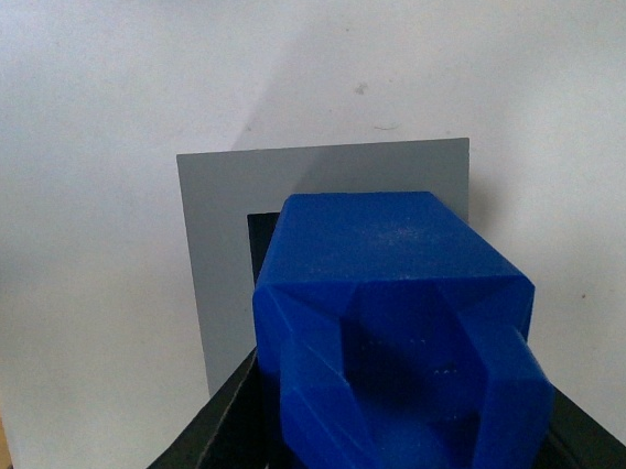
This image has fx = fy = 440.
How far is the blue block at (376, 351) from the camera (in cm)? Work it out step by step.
Real size: about 4.5 cm
Opposite edges: (258, 351), (529, 351)
Size in pixels = 529 - 258 = 271 px
Distance = focal length * real size / size in pixels = 440 * 4.5 / 271 = 7.3 cm
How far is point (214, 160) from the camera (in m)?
0.133
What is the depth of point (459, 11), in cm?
20.8
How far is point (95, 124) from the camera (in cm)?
20.6
